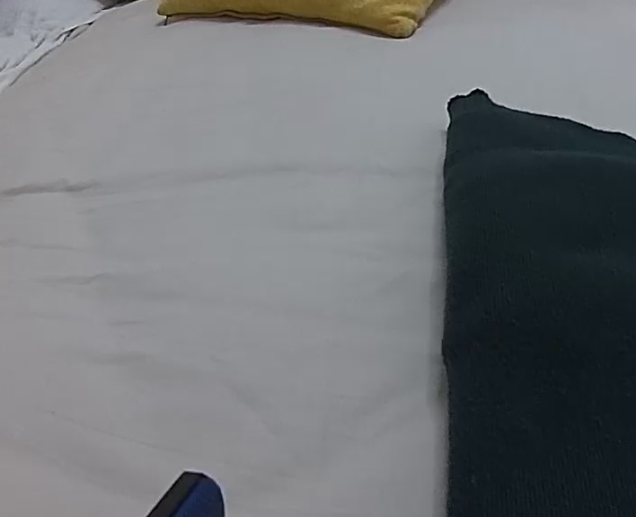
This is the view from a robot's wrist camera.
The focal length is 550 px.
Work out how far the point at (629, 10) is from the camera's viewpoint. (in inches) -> around 22.9 in
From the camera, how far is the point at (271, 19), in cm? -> around 65.5 cm
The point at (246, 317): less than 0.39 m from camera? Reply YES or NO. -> YES
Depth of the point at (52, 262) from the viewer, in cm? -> around 33.3 cm
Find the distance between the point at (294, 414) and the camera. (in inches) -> around 8.4 in
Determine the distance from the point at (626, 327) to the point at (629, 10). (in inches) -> around 24.0 in
